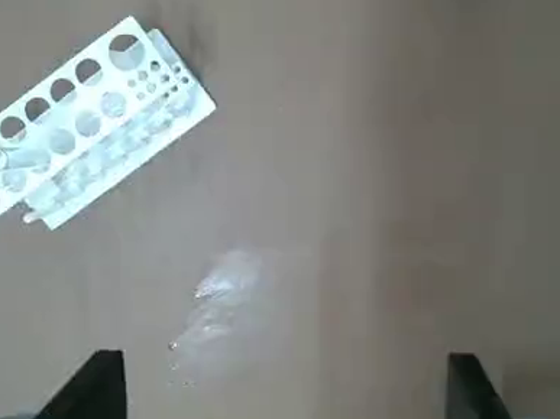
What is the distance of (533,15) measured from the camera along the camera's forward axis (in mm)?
543

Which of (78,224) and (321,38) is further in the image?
(78,224)

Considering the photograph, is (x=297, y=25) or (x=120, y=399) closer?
(x=120, y=399)

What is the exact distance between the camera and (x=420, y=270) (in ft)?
1.986

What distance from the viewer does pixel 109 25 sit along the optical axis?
56.9 cm

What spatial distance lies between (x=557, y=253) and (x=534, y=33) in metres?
0.236

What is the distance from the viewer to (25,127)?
0.507 meters

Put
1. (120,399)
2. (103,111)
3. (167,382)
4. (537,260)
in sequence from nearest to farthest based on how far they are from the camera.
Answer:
(120,399), (103,111), (537,260), (167,382)

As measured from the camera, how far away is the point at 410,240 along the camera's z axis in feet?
1.965

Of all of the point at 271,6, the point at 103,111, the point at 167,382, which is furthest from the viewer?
the point at 167,382

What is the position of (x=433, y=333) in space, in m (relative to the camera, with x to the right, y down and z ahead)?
(0.170, 0.137, 0.619)

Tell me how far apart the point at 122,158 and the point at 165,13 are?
15.4cm

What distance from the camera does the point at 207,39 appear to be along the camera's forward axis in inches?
22.31

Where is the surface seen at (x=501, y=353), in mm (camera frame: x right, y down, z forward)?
(248, 161, 620)

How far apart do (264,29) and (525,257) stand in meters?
0.370

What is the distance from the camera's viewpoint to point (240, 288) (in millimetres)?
620

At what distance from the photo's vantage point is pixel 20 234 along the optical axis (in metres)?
0.620

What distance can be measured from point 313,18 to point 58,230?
350 millimetres

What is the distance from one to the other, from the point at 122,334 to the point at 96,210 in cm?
14.2

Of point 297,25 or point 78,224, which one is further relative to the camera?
point 78,224

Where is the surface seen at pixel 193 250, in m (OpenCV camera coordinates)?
(-0.092, 0.043, 0.614)

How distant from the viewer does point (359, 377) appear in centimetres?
63.5

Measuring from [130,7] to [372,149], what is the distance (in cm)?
28.4
